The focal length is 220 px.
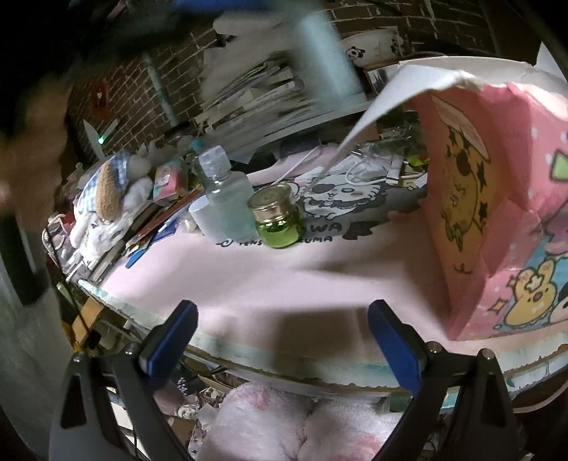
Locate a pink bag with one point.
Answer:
(497, 213)

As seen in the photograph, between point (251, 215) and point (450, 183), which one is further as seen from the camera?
point (251, 215)

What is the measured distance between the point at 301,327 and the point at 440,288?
0.102 metres

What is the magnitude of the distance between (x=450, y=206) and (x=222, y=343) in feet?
0.622

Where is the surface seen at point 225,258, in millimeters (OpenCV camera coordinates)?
(-62, 20, 230)

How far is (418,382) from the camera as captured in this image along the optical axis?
0.178 ft

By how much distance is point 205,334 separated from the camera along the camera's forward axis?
0.159m

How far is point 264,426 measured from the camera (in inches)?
8.80

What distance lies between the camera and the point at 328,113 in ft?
0.912

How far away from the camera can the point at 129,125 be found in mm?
790

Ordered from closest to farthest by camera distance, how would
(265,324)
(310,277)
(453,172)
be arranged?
(453,172), (265,324), (310,277)

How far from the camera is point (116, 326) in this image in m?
1.125

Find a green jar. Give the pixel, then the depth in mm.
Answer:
(278, 222), 193 mm

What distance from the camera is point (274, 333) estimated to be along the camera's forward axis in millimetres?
143

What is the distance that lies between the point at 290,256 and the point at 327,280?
0.158 ft

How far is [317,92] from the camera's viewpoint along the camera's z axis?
0.305 meters

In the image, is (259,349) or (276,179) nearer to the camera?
(259,349)

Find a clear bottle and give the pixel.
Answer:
(223,199)

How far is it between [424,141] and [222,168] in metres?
0.300

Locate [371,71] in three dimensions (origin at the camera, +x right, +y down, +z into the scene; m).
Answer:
(0.129, -0.247, 0.228)

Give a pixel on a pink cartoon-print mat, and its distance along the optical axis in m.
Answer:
(284,280), 0.178 m
